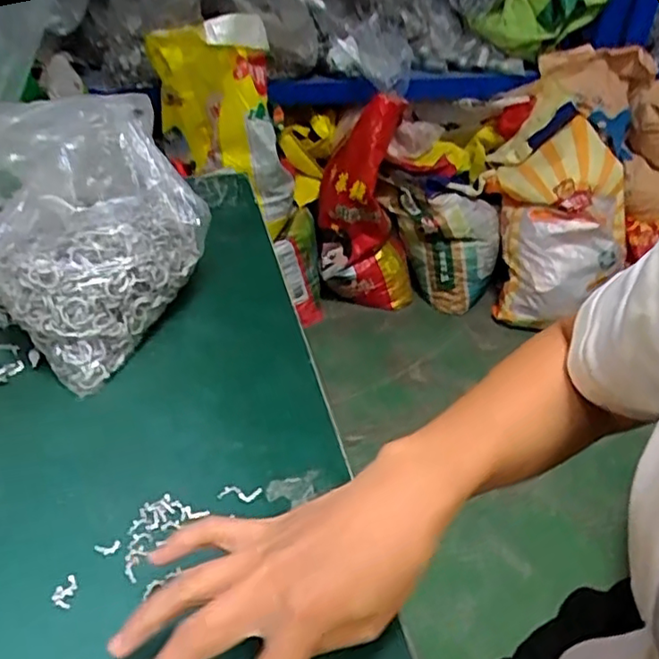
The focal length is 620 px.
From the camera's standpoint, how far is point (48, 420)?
0.415 metres

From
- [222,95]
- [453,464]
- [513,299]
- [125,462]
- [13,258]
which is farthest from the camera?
[513,299]

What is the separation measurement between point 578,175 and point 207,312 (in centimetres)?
138.5

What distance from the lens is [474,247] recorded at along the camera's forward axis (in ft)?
5.741

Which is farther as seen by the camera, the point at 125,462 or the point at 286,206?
the point at 286,206

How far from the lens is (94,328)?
43.9 centimetres

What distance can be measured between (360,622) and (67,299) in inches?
11.40

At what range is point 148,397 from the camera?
1.414 ft

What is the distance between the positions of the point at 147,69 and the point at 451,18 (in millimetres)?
895

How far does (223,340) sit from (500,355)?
1.359 metres

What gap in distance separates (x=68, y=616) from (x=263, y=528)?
112mm

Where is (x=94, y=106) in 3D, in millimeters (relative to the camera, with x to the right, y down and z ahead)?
(-176, -167, 469)

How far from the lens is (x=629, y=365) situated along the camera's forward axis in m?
0.330

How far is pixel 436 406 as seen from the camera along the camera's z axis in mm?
1566

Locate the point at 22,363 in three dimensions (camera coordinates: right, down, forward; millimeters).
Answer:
(-226, 25, 460)

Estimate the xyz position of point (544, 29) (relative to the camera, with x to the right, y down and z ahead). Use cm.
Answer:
(60.9, -84.6, 176.2)

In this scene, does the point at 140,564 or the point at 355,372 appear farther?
the point at 355,372

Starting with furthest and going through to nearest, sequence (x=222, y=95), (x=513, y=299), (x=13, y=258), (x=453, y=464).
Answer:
(x=513, y=299) > (x=222, y=95) > (x=13, y=258) > (x=453, y=464)

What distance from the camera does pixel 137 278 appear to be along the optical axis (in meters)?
0.456

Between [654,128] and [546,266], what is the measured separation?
0.434 metres

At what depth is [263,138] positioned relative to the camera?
145.1 centimetres

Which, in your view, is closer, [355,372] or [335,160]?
[355,372]

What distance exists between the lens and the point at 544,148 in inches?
64.48
